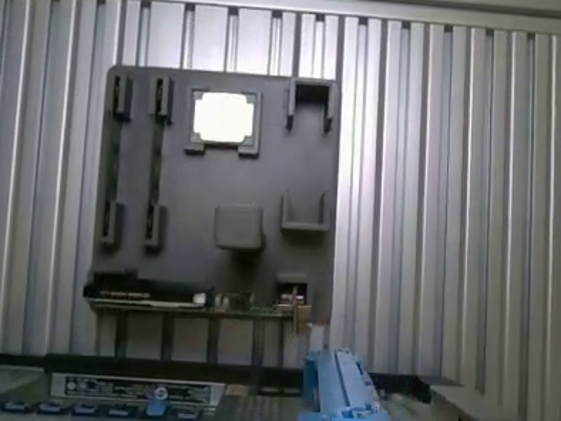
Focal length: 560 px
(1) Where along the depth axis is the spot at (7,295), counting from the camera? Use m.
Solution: 0.481 metres.
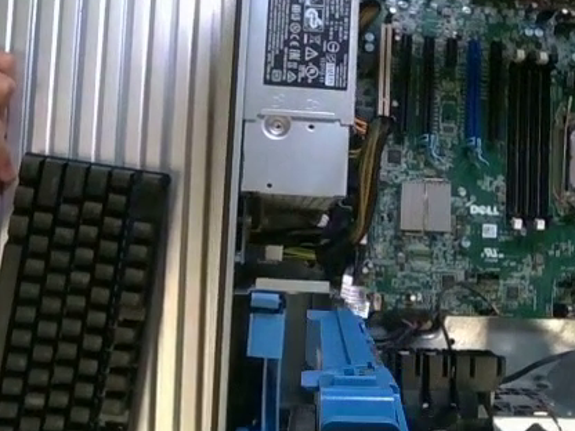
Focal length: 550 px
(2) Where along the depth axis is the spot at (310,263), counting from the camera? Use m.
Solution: 0.402 metres.
